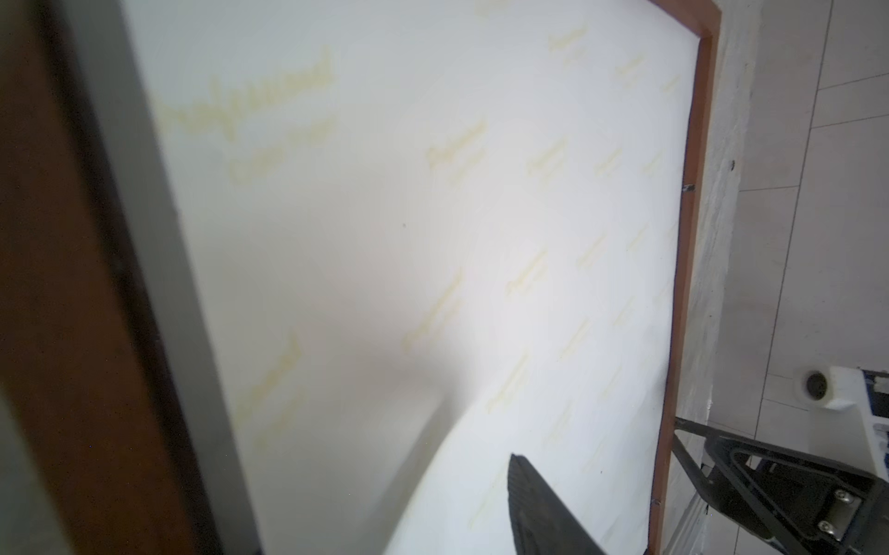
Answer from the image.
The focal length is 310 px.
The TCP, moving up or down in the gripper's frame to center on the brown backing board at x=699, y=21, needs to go 13.9 centimeters up.
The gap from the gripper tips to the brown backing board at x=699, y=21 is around 27.2 centimeters.
